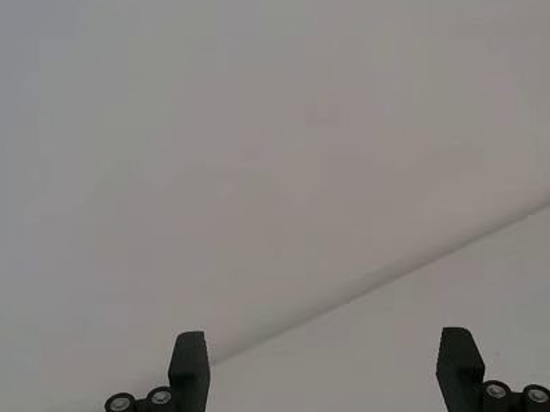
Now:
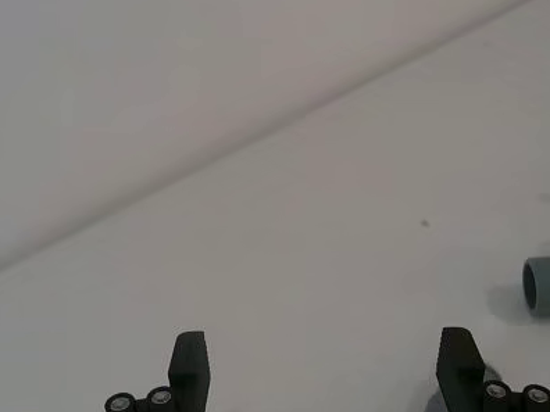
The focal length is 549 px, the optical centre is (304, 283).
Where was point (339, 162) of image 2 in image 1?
[490, 294]
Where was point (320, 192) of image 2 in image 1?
[471, 323]
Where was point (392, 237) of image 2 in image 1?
[544, 374]
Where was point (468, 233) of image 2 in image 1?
out of view
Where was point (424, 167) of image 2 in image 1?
out of view
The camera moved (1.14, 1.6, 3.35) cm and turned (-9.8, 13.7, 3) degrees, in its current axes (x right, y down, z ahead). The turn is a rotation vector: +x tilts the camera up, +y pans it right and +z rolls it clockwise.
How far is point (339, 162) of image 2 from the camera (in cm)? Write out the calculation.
Match in image 1: (490, 294)
Lens distortion: small
Without the rotation = (490, 294) rotated by (9.8, -13.7, -3) degrees = (351, 195)
Parallax in y = 195 - 162 = 33 px
Pixels from centre = 195 - 283 = -88 px
Depth = (focal length · move down - pixels from centre · move ahead) / parallax = (549 · 1.6 - (-88) · 3.35) / 33 = (878.4 - (-294.8)) / 33 = 1173.2 / 33 = 35.6 cm
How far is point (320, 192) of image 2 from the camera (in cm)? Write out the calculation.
Match in image 1: (471, 323)
Lens distortion: small
Without the rotation = (471, 323) rotated by (9.8, -13.7, -3) degrees = (334, 224)
Parallax in y = 224 - 192 = 32 px
Pixels from centre = 224 - 283 = -59 px
Depth = (focal length · move down - pixels from centre · move ahead) / parallax = (549 · 1.6 - (-59) · 3.35) / 32 = (878.4 - (-197.65)) / 32 = 1076.05 / 32 = 33.6 cm
